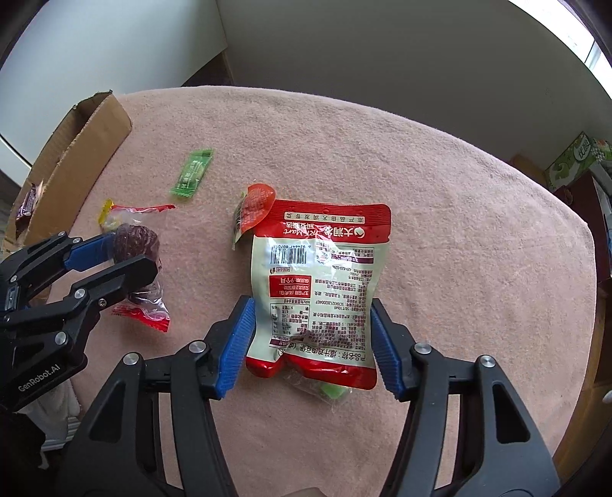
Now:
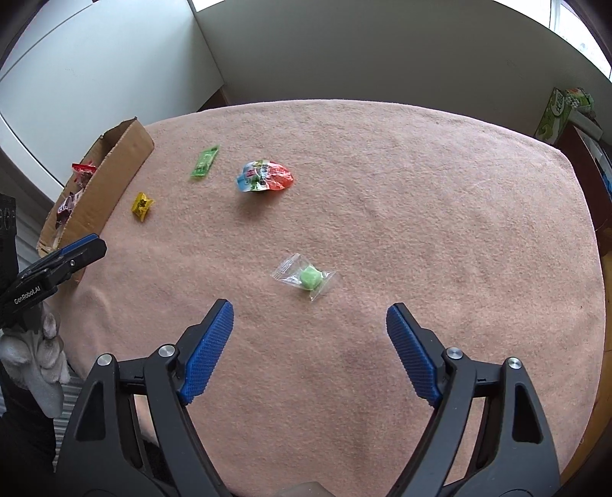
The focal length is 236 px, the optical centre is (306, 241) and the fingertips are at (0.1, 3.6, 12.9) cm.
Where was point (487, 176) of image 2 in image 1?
[529, 260]
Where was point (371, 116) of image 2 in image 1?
[421, 149]
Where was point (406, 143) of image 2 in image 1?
[460, 203]
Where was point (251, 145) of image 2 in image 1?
[258, 160]
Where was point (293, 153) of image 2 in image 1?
[319, 188]
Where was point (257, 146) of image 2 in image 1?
[267, 163]
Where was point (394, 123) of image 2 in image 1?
[448, 167]
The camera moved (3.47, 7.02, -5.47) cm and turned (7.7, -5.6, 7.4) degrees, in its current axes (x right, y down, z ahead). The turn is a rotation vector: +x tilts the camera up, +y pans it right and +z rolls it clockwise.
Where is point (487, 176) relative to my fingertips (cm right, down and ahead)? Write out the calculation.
In image 1: (529, 260)
Lens distortion: too large to triangulate
Depth by eye ≈ 16.9 cm
Right of the camera ≈ 17.2 cm
Down from the camera ≈ -6.2 cm
Offset = (right, down, depth) - fingertips = (17.2, -6.2, 16.9) - (0.1, 3.6, 12.9) = (17.1, -9.8, 4.0) cm
If I closed now, would that point be between the fingertips? no
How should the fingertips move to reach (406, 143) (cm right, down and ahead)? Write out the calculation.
In image 1: (460, 203)
Lens distortion: too large to triangulate
Depth by eye ≈ 20.2 cm
Right of the camera ≈ 9.7 cm
Down from the camera ≈ -9.5 cm
Offset = (right, down, depth) - fingertips = (9.7, -9.5, 20.2) - (0.1, 3.6, 12.9) = (9.6, -13.1, 7.3) cm
If I closed now, would that point be between the fingertips? no
